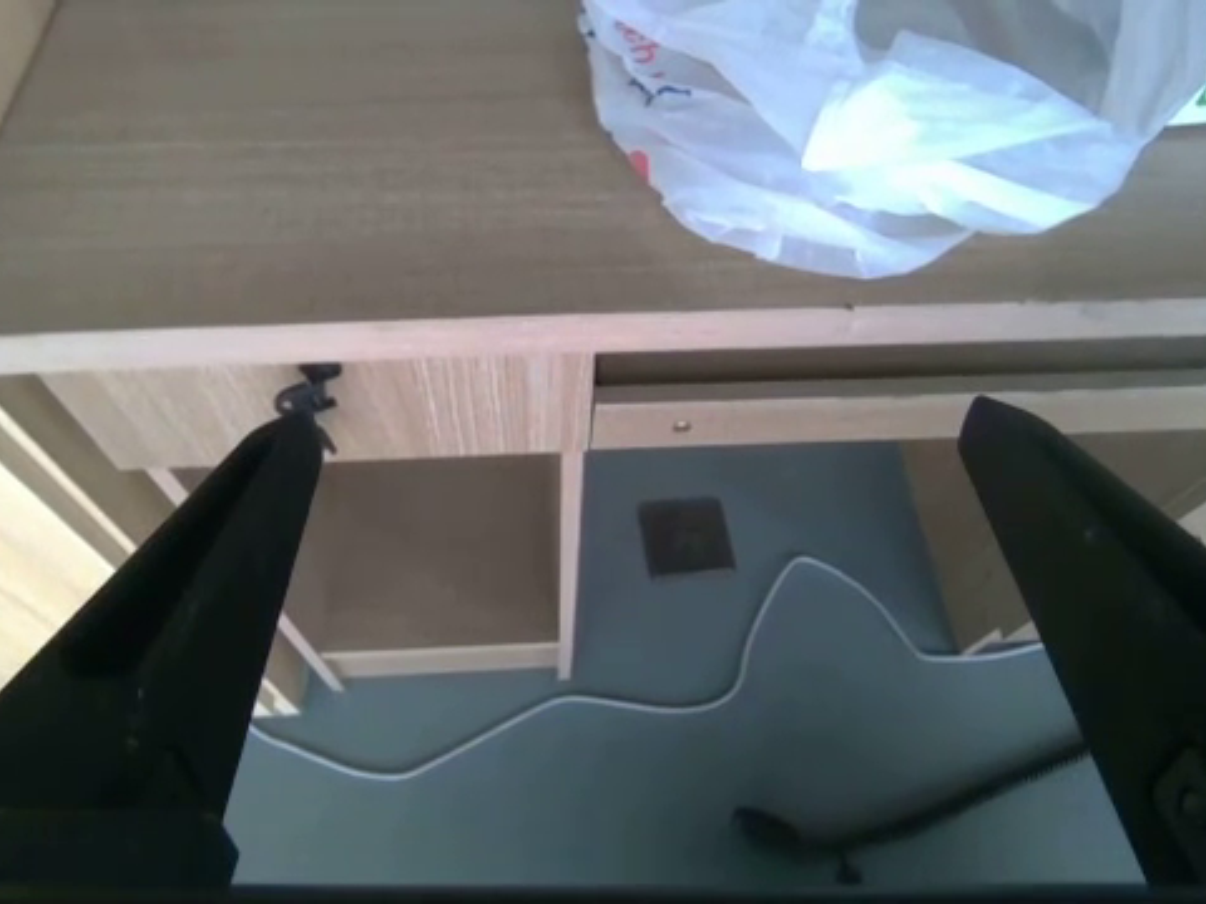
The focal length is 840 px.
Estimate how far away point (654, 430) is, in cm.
50.0
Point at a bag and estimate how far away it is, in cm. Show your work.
Position in the image: (847, 134)
Opposite edges: (614, 139), (1149, 139)
Size in pixels = 1149 - 614 = 535 px
Real size: about 23.3 cm
Depth = focal length * real size / size in pixels = 840 * 23.3 / 535 = 36.6 cm
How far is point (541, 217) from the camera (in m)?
0.42
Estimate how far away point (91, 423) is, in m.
0.45
